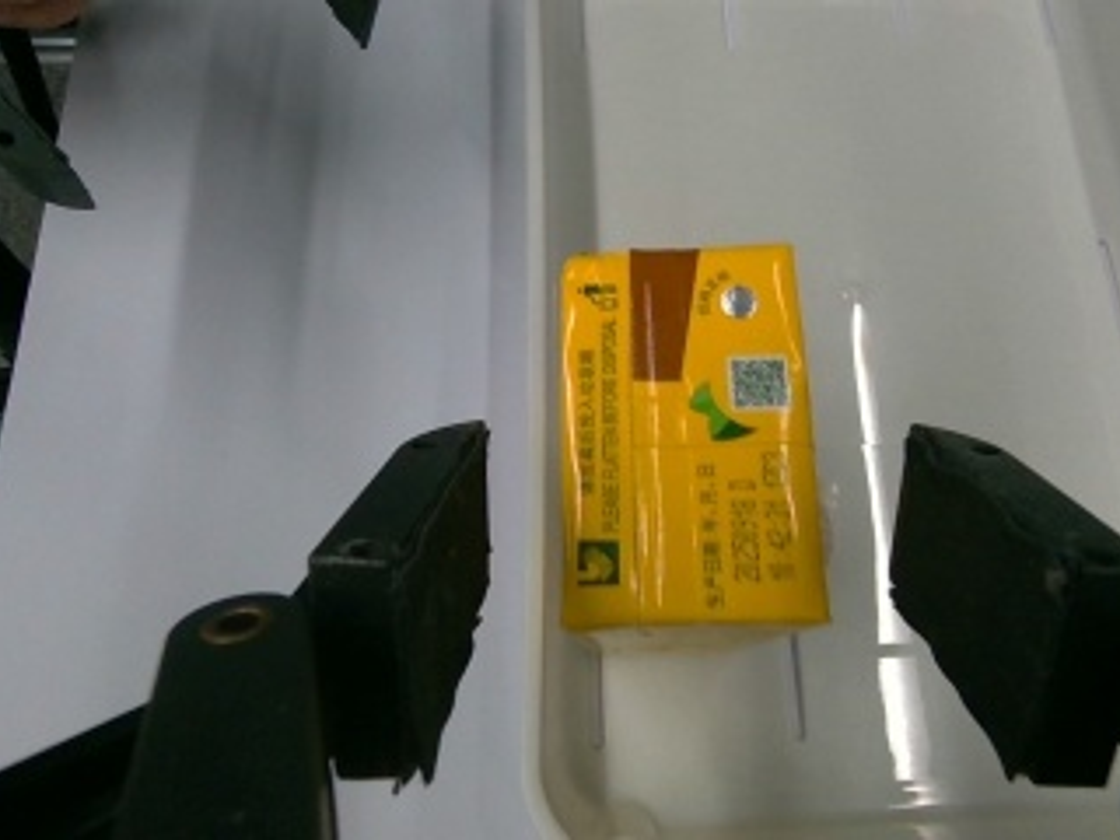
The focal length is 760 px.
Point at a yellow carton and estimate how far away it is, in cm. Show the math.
Location: (687, 446)
Endpoints: (678, 254), (696, 624)
Apparent size = √((696 − 678)² + (624 − 254)²) = 370 px
Real size ≈ 6.2 cm
Depth = focal length × real size / apparent size = 760 × 6.2 / 370 = 12.7 cm
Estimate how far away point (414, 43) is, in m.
0.288
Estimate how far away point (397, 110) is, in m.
0.278
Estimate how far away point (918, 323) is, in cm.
25.2
